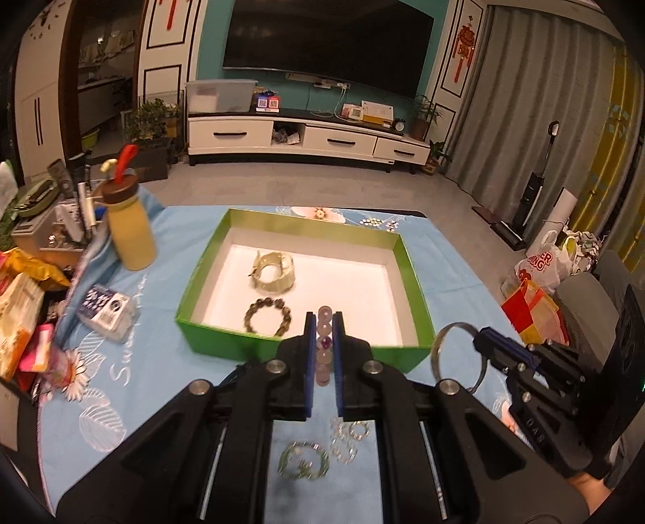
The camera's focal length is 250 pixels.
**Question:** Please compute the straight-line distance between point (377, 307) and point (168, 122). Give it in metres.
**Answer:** Roughly 1.878 m.

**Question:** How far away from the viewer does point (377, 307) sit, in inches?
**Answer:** Depth: 14.0 in.

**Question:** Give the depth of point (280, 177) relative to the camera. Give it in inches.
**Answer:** Approximately 64.3 in.

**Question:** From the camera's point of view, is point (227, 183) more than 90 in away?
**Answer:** Nope.

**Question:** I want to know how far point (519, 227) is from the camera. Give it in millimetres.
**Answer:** Approximately 1614 mm.

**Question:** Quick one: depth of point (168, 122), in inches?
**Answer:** That's 53.3 in.

